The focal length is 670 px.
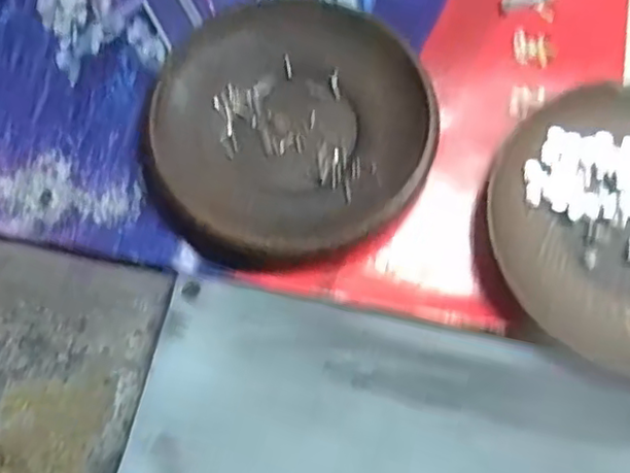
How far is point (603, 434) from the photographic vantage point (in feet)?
0.774

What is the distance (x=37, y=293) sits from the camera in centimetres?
26.2

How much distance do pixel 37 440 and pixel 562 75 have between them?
258 mm

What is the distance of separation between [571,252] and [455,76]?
0.295 feet

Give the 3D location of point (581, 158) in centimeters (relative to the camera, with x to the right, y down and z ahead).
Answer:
(10.4, -3.1, 26.9)

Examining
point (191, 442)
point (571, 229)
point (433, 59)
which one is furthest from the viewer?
point (433, 59)

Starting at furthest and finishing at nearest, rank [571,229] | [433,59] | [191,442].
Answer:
[433,59]
[571,229]
[191,442]

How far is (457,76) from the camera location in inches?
11.47

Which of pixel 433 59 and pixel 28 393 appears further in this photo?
pixel 433 59

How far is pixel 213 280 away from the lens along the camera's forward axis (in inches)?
10.10

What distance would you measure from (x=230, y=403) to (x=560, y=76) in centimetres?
19.3

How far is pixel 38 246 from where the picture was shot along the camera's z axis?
26.6cm

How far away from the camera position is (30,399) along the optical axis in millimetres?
248

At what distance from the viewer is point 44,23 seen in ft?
0.992

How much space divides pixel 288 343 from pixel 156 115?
0.350 ft

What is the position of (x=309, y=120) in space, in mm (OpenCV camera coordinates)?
(-3, -48, 281)

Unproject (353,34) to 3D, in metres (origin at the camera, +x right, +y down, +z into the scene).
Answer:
(0.016, -0.085, 0.289)

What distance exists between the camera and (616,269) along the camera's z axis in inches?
10.10

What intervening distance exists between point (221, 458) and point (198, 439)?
0.035 feet

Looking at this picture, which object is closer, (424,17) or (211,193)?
(211,193)

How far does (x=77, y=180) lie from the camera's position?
273 millimetres

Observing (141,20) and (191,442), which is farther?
(141,20)

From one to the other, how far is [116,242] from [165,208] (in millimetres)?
23
